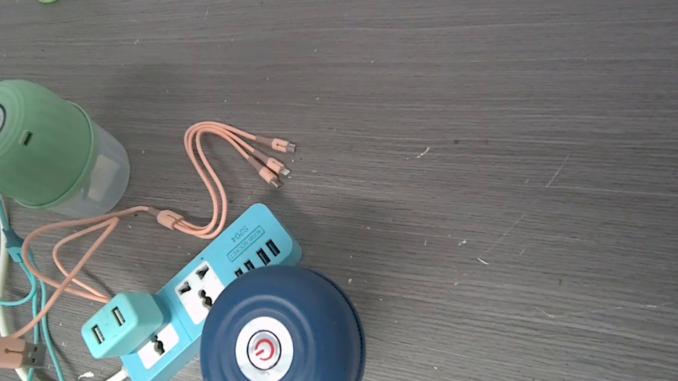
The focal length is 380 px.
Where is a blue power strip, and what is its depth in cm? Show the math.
Position in the image: (255, 243)
Edges: (129, 348), (279, 223)
Apparent size = √((279 - 129)² + (348 - 223)²) = 195 px
Physical size ≈ 13.5 cm
Distance from the camera = focal length × physical size / apparent size = 380 × 13.5 / 195 = 26.3 cm
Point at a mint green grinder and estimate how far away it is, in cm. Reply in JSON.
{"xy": [37, 152], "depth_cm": 27.4}
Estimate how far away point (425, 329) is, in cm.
27.4
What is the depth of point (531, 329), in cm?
25.7
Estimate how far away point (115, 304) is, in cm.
25.6
